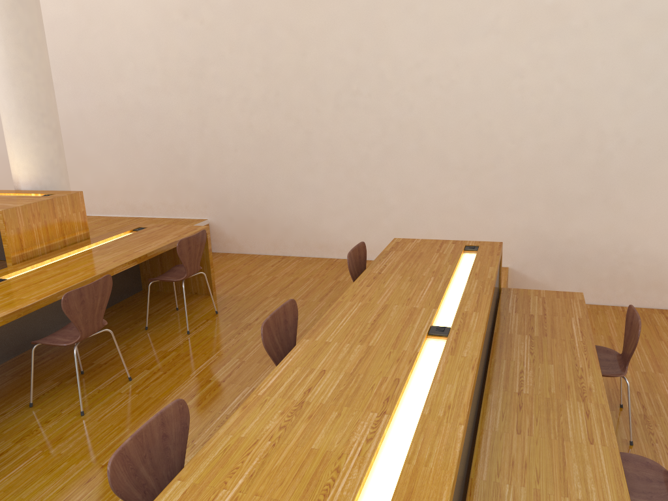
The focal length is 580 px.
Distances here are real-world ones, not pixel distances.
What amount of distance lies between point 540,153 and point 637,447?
8.85ft

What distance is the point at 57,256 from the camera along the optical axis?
4.13 meters

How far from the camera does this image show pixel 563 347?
120 inches

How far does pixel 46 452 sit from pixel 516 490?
2214 mm

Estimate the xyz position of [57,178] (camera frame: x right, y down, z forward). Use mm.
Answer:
(-2315, -604, 4848)

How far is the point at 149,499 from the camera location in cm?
173

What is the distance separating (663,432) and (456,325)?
1651mm

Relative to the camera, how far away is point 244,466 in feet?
5.51

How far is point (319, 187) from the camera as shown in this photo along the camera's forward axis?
5.80m

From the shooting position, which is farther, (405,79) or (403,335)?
(405,79)

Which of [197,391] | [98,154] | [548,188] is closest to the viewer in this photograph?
[197,391]

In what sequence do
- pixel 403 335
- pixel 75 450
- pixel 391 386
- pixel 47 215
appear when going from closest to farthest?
1. pixel 391 386
2. pixel 403 335
3. pixel 75 450
4. pixel 47 215

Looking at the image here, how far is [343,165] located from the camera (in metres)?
5.67

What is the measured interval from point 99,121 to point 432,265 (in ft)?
15.1

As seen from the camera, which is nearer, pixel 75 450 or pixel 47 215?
pixel 75 450

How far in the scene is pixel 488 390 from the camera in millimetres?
2655

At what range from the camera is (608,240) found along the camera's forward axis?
16.6ft

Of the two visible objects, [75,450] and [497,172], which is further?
[497,172]

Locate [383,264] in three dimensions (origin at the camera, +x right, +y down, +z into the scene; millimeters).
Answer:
(304, 87, 3574)

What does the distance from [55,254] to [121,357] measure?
1.20m

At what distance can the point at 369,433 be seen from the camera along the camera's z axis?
1.81 m

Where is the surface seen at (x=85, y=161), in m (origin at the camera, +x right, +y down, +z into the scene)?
(-2.86, -1.02, 6.64)

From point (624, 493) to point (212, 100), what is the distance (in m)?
5.12
